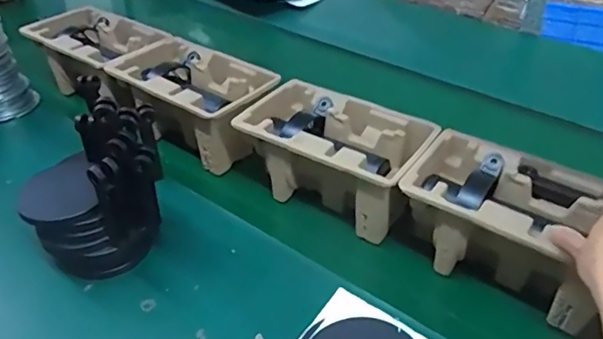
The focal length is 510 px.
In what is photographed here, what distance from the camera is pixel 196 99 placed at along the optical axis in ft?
2.224

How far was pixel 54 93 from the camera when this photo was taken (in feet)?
2.898

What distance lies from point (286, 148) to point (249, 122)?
0.220ft

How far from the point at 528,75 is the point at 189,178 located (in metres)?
0.833

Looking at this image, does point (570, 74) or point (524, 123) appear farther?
point (524, 123)

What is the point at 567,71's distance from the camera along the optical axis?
1.090 meters

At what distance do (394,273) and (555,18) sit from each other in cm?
122.8

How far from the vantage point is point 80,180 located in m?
0.556

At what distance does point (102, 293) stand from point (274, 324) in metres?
0.192

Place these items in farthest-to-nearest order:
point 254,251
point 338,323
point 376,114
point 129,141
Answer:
point 376,114
point 254,251
point 129,141
point 338,323

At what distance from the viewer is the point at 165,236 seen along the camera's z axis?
0.605 metres

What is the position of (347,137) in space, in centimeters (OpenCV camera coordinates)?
(6.0, -4.1, 65.2)

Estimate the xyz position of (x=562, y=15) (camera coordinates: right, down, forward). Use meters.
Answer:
(0.782, -0.461, 1.513)

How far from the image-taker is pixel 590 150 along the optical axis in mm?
1145

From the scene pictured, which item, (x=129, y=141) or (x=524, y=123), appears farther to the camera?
(x=524, y=123)

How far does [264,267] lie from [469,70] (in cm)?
86.8

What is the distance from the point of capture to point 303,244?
651 mm

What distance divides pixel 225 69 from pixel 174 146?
0.460ft

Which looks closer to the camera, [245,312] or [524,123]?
[245,312]

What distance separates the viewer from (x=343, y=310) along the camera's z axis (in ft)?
1.341

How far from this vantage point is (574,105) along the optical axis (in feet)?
3.536

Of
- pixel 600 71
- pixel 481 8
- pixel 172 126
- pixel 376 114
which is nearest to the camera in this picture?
pixel 376 114

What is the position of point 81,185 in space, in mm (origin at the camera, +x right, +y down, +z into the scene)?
(-239, 18, 549)
